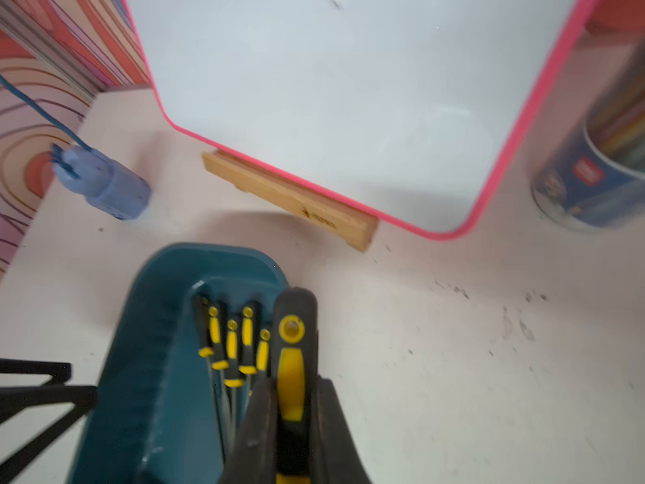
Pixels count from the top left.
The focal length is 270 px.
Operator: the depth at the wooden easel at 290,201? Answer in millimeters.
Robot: 241
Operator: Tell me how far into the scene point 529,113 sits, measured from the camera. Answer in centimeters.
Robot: 13.2
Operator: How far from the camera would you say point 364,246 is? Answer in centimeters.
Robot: 22.4
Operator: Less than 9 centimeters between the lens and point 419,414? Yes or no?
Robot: No
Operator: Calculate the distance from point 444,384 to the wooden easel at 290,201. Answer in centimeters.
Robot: 18.4
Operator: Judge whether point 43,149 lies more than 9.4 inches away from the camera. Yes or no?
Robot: Yes
